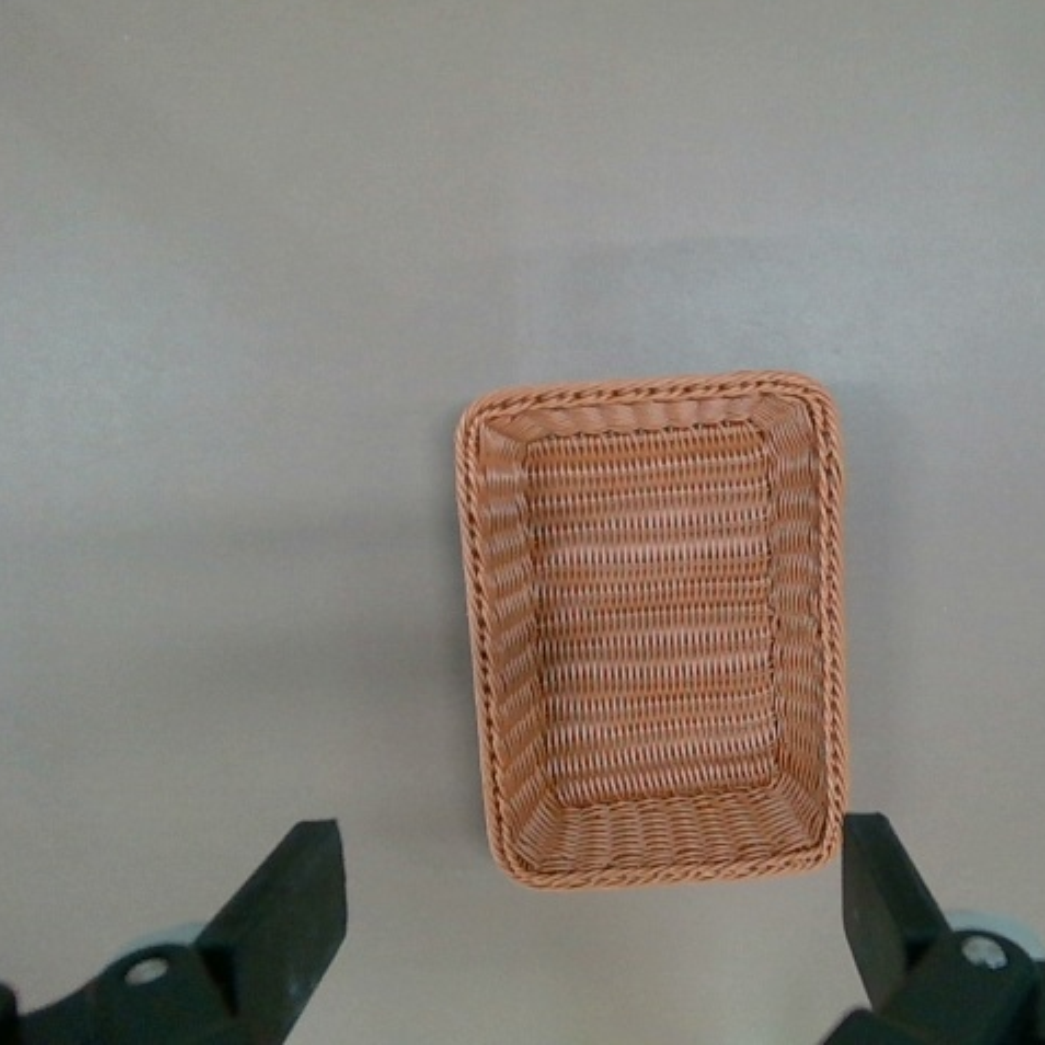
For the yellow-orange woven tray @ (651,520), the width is 24 centimetres.
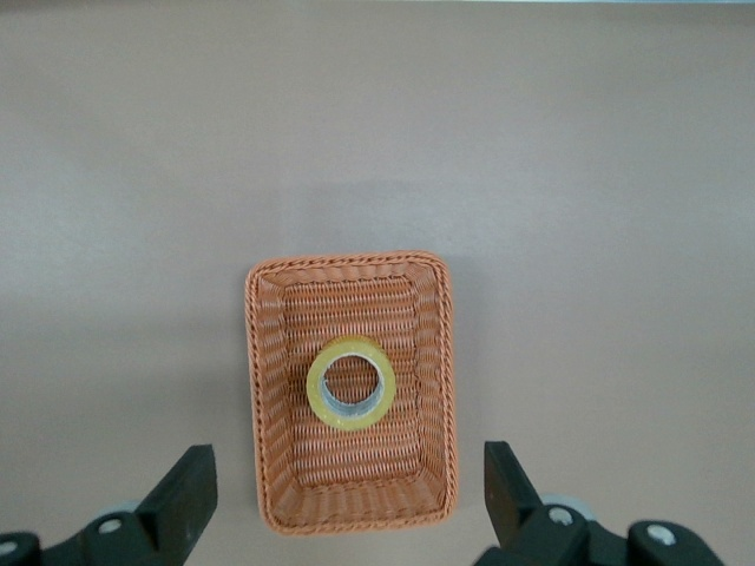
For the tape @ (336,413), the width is 11 centimetres.
